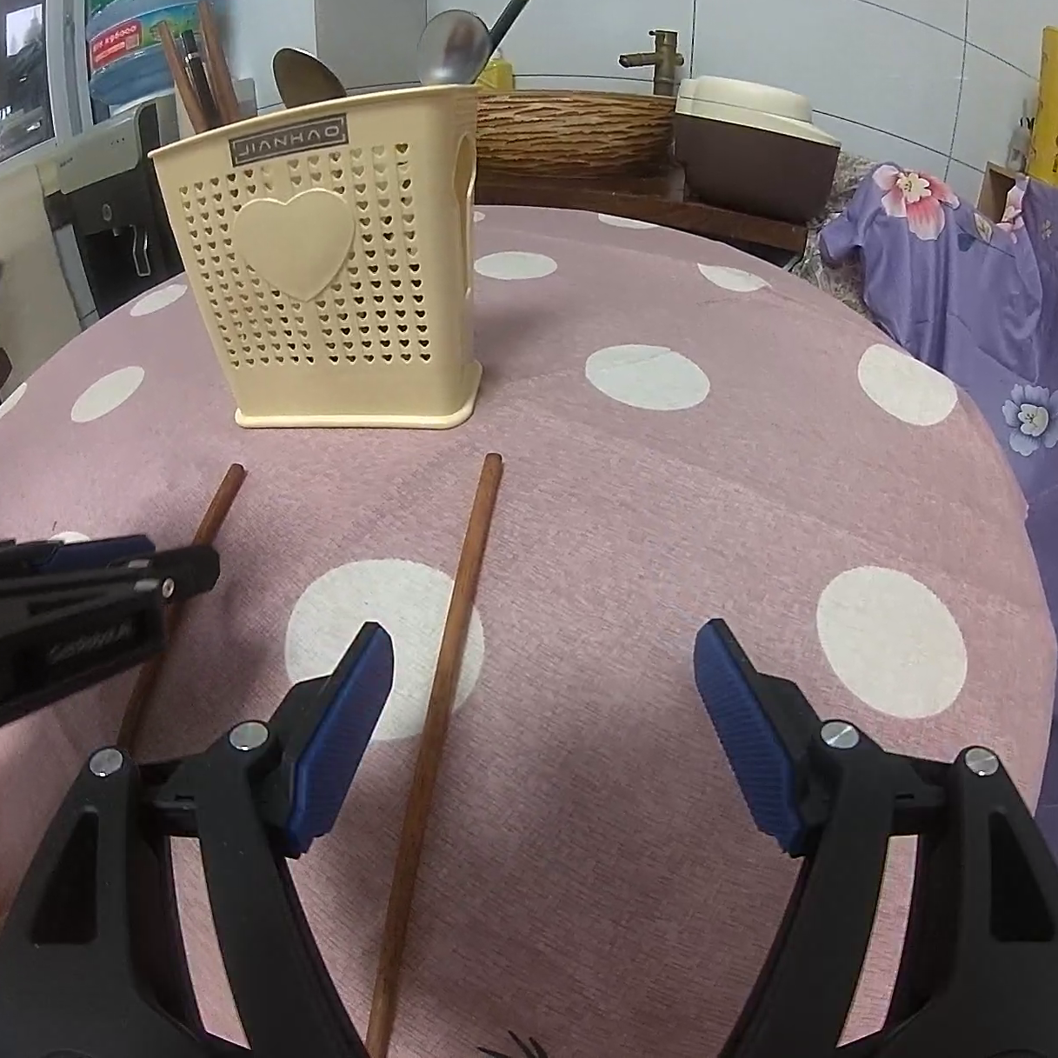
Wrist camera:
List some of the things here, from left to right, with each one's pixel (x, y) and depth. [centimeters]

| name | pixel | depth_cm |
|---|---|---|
| brown wooden chopstick | [140, 697] | 14.2 |
| metal spoon | [301, 78] | 16.2 |
| cream plastic utensil basket | [325, 247] | 18.9 |
| brown woven sink basin | [539, 133] | 65.3 |
| bronze faucet | [666, 60] | 76.0 |

